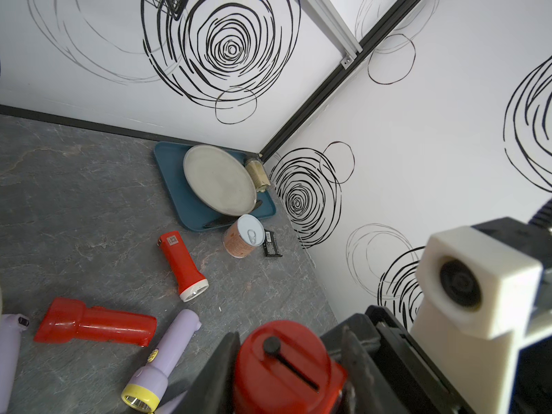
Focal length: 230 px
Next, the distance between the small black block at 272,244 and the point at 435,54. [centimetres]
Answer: 58.9 cm
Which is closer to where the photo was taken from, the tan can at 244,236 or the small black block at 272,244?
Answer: the tan can
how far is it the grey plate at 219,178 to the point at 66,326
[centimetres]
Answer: 39.7 cm
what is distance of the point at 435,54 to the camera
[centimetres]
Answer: 52.9 cm
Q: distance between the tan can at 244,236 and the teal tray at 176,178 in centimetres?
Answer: 19.5 cm
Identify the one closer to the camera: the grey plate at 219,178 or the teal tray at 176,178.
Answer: the teal tray
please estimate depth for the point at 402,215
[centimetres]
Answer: 59.1 cm
